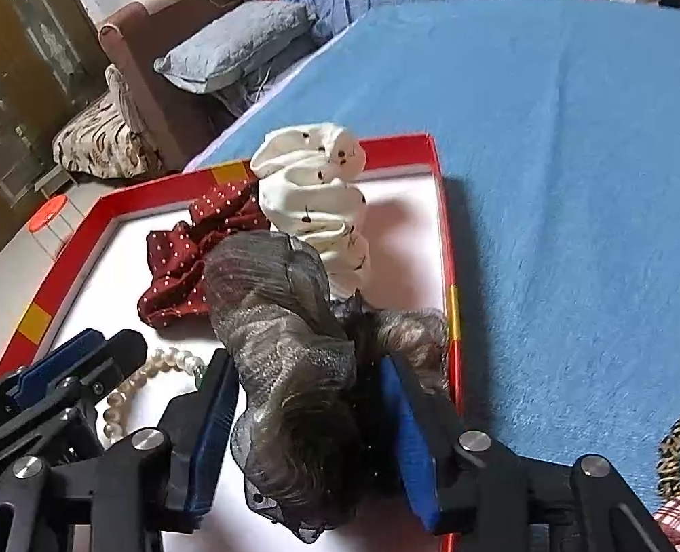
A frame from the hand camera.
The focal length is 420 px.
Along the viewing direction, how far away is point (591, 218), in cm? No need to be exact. about 19 cm
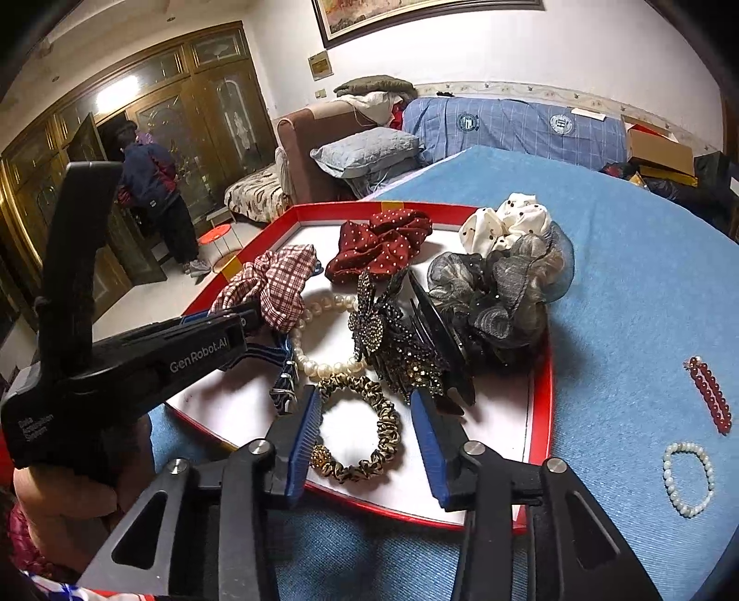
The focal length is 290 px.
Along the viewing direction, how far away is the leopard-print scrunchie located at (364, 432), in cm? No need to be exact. about 14 cm
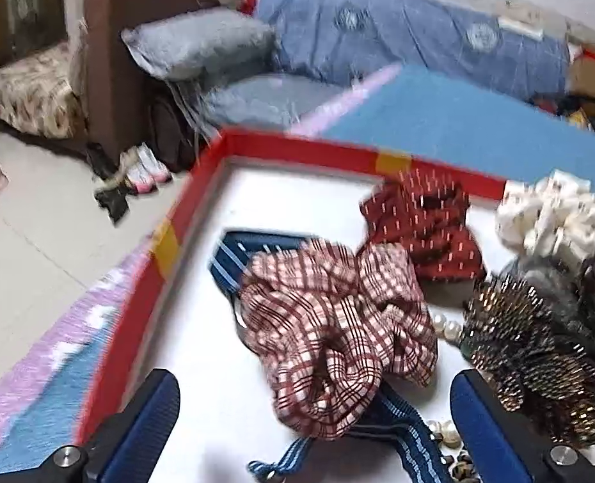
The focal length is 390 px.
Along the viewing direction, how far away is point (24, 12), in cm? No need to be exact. about 231 cm
